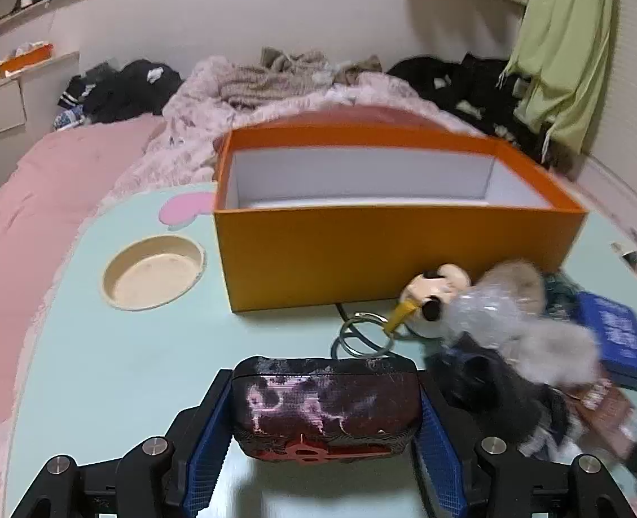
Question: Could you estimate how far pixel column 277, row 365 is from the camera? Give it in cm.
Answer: Relative to the camera, pixel column 277, row 365 sits at a depth of 10.1 cm.

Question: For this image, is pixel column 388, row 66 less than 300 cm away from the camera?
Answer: yes

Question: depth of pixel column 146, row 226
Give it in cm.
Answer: The photo places pixel column 146, row 226 at a depth of 26.3 cm.

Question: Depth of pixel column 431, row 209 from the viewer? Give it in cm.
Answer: Pixel column 431, row 209 sits 16.4 cm from the camera.

